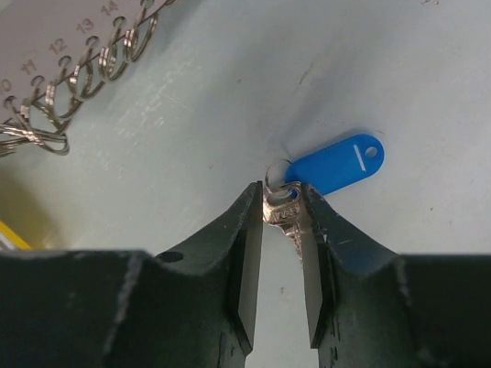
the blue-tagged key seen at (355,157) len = 4.2 cm
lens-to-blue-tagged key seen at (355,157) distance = 16.7 cm
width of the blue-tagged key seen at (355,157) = 2.1 cm
